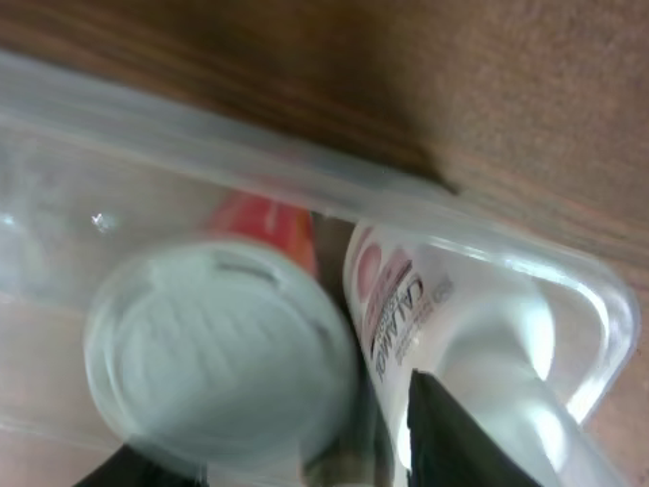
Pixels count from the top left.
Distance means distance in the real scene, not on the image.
<question>Report the point-to-point distance between point <307, 37> and point <511, 165>.</question>
<answer>4.0 inches.</answer>
<question>Please report the distance between the lens and point <565, 194>.</question>
<answer>7.8 inches.</answer>
<question>Is the distance from the camera to point <11, 319> smaller than the distance from the camera to point <307, 37>? Answer yes or no.</question>
<answer>No.</answer>
